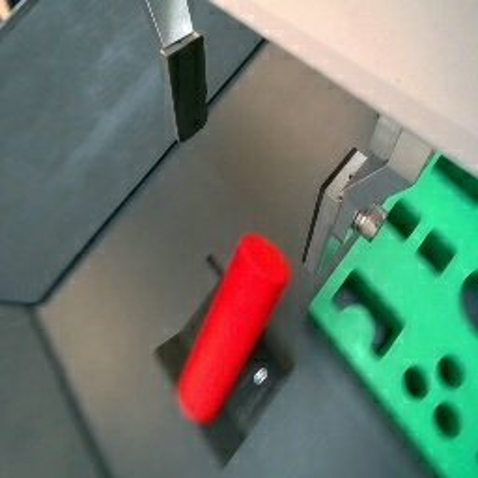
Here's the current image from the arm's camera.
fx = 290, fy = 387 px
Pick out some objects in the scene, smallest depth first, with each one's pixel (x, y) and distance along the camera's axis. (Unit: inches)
red cylinder: [256, 275]; 9.3 in
green plastic block: [400, 307]; 11.2 in
black metal plate: [247, 402]; 12.9 in

